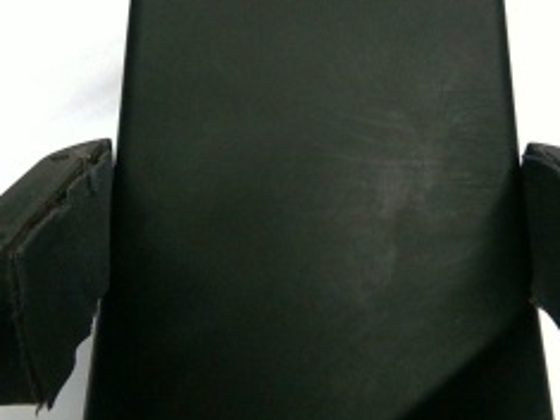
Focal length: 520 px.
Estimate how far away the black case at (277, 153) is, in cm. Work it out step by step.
Actual size ≈ 6.7 cm
Edge pixels: (120, 153), (515, 153)
Size in the image = 515 − 120 = 395 px
Distance from the camera = focal length × actual size / size in the image = 520 × 6.7 / 395 = 8.8 cm
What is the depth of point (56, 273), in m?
0.071
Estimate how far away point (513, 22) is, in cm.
23.2
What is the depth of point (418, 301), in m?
0.082
